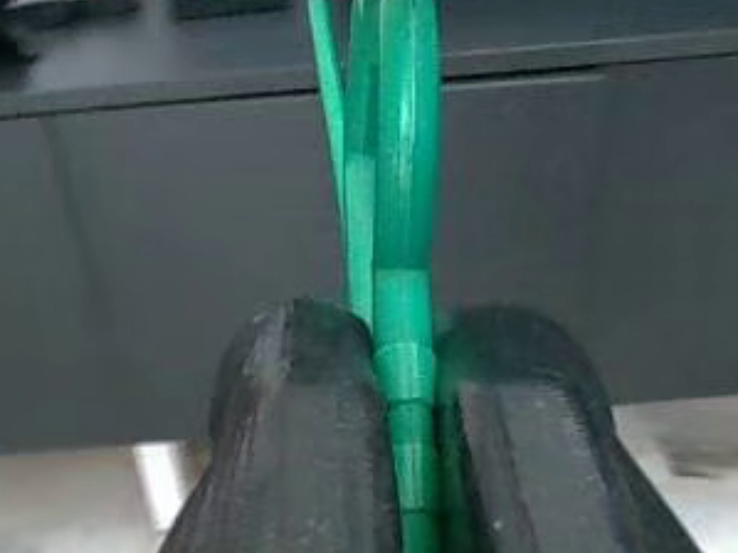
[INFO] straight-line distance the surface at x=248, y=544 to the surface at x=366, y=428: 1.4 cm
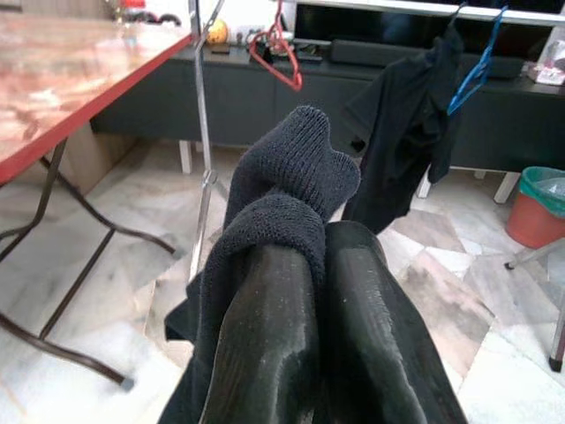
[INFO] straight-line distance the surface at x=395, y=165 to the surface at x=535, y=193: 75.0 cm
